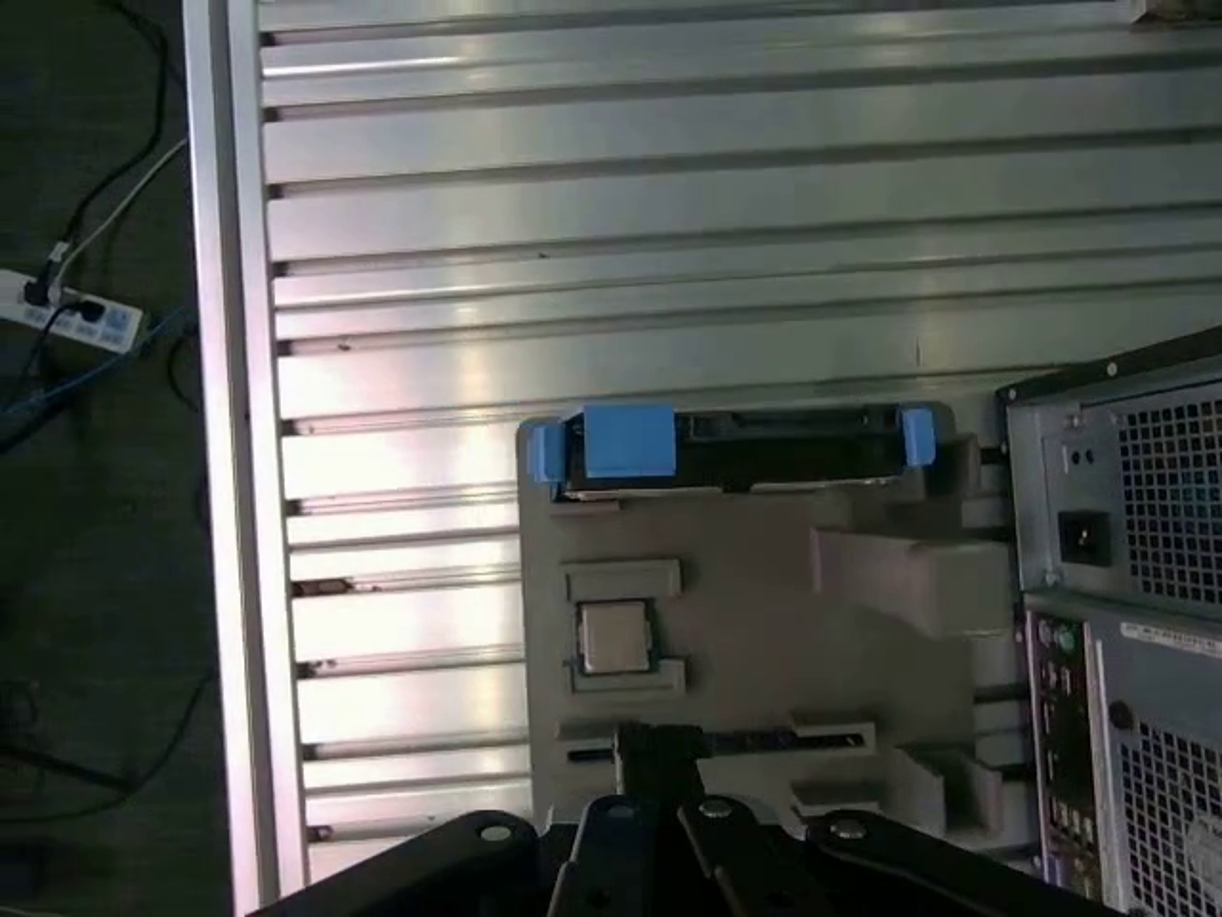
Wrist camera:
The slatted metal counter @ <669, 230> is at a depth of 0.38 m.
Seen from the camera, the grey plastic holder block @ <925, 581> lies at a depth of 0.23 m.
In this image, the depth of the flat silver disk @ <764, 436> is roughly 0.22 m.
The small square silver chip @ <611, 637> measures 0.03 m across.
